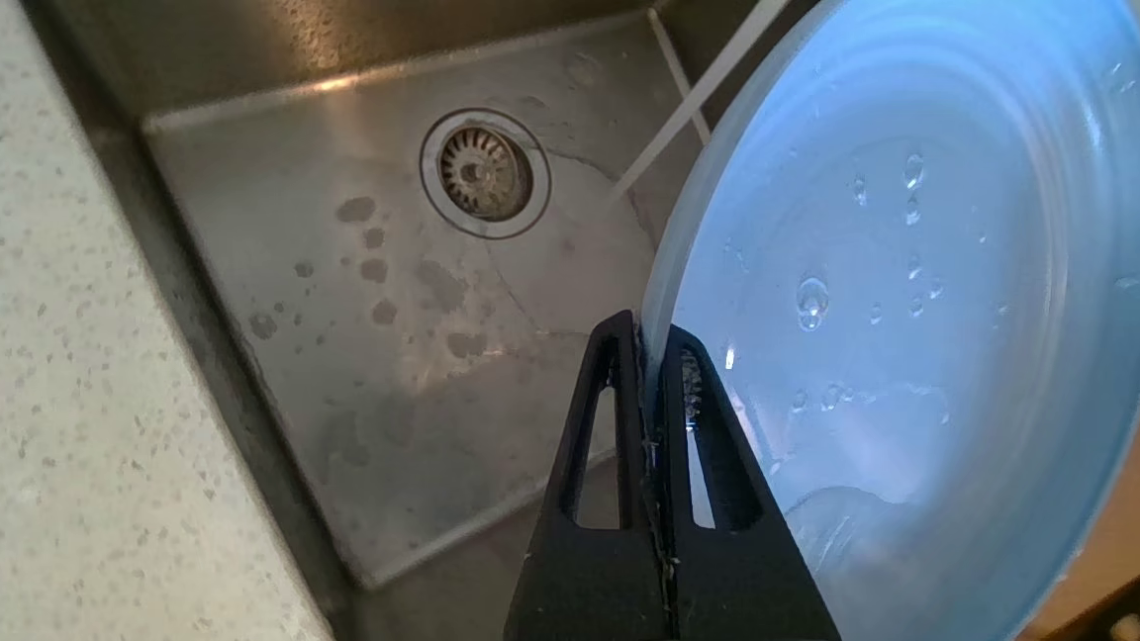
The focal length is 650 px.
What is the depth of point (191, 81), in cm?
44.5
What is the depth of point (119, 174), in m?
0.305
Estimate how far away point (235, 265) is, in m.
0.470
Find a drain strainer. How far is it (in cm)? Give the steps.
Location: (484, 166)
Edges: (422, 174), (548, 174)
Span in pixels = 548 - 422 = 126 px
Real span: about 11.3 cm
Depth = focal length * real span / span in pixels = 650 * 11.3 / 126 = 58.3 cm
